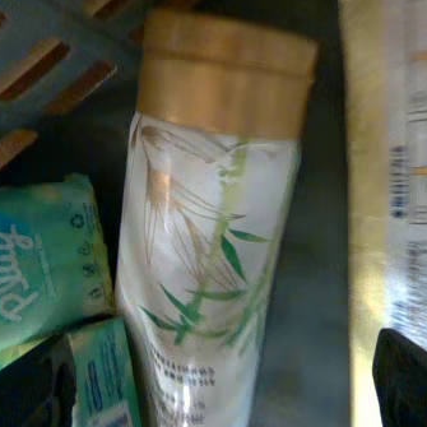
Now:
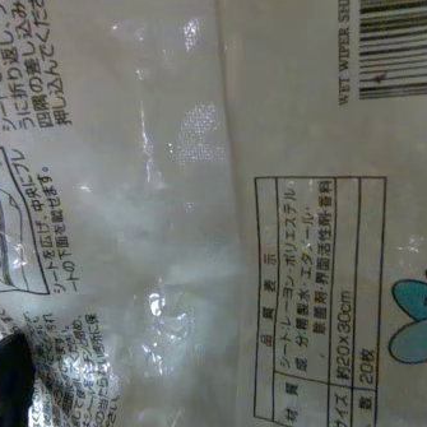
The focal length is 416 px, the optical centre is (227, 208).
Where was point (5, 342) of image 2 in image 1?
on the gripper
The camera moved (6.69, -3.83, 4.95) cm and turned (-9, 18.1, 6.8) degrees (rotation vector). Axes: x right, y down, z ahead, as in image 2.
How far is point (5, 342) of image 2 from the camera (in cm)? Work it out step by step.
Match in image 1: it moves with the camera, so can't triangulate
Depth by eye: about 8.7 cm
